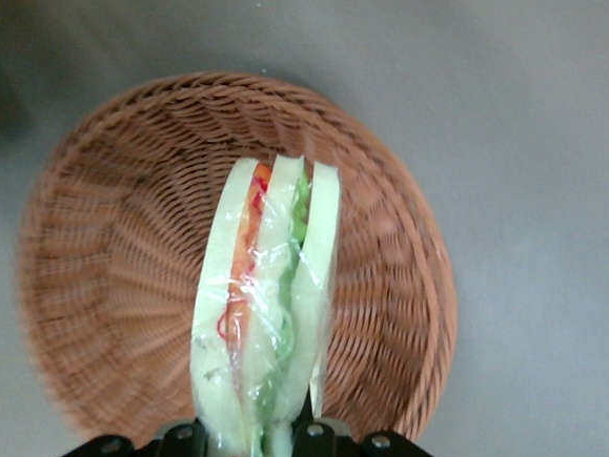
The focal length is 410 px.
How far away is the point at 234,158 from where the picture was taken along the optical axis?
28.6 cm

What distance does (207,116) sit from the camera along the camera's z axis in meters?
0.264

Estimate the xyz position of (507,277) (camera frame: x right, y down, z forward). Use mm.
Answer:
(139, 34, 274)

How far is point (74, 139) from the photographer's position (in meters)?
0.260

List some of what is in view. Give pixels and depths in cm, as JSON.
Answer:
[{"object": "sandwich", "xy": [266, 308], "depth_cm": 12.1}, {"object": "basket", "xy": [109, 257], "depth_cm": 31.5}]

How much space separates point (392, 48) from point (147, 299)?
252 millimetres

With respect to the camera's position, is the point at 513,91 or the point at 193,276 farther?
the point at 193,276

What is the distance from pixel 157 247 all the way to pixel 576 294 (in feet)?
0.974

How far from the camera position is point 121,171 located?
290 millimetres

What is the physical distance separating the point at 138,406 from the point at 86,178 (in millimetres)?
177

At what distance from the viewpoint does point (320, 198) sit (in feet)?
0.445

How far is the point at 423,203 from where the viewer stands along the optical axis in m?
0.224

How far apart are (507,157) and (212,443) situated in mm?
244

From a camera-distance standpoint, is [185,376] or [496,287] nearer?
[496,287]

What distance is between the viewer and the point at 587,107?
0.827 feet

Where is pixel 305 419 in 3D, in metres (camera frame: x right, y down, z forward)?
(0.000, 0.057, 0.120)

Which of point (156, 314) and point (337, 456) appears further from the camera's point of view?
point (156, 314)

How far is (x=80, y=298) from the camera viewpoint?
0.309m
